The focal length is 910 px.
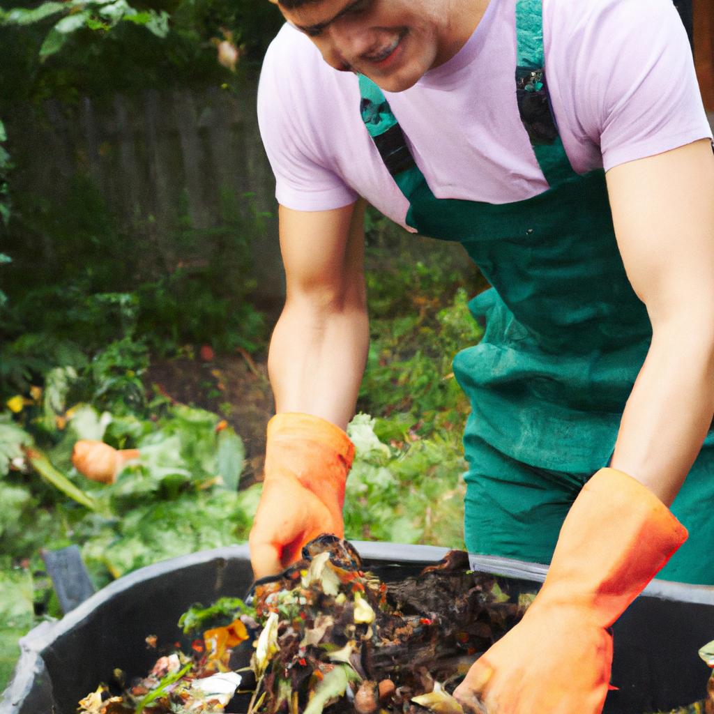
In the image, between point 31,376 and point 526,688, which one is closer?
point 526,688

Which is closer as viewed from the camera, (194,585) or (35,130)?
(194,585)

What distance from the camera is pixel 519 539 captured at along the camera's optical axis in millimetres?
1741

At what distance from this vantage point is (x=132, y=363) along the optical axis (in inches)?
165

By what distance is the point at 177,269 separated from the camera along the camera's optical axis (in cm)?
509

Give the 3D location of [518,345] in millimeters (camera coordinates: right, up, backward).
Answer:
(292, 21, -1654)

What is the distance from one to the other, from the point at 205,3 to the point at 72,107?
107cm

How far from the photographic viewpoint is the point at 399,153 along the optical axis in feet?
4.63

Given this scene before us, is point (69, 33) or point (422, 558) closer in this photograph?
point (422, 558)

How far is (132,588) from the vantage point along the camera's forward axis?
160 cm

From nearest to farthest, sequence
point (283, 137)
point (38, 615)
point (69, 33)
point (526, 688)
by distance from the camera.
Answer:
1. point (526, 688)
2. point (283, 137)
3. point (38, 615)
4. point (69, 33)

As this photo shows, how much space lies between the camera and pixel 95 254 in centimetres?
504

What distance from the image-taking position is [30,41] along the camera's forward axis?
4.13m

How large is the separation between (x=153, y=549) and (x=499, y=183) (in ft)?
6.03

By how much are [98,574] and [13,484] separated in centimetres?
88

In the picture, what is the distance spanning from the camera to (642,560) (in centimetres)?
111

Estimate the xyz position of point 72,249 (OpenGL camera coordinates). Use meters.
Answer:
(-1.56, 0.58, -5.00)

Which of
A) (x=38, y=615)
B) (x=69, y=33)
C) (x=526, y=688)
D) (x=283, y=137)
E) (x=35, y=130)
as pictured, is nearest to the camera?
(x=526, y=688)

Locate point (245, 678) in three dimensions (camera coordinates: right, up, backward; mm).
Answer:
(-169, -488, -1390)

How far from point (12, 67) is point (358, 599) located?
3.92 metres

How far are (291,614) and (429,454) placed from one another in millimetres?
2105

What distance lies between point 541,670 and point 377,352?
3.41m

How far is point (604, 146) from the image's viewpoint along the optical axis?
1176mm
